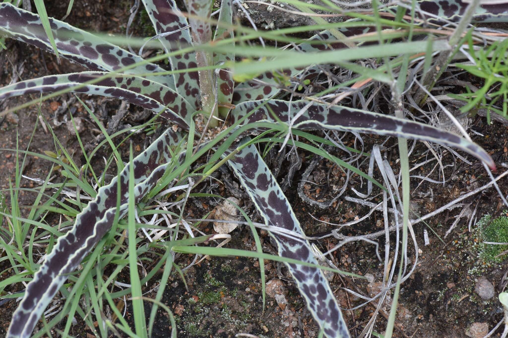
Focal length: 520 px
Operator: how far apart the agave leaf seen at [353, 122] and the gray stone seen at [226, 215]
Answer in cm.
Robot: 13.1
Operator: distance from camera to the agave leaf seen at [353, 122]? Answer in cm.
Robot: 30.4
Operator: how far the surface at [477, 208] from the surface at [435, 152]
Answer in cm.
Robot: 4.7
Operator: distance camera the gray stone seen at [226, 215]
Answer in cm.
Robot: 38.9
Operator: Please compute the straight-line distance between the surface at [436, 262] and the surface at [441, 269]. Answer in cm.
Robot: 0.5
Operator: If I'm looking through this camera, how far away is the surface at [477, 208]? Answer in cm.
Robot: 35.7
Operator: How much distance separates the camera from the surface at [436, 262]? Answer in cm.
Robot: 36.1
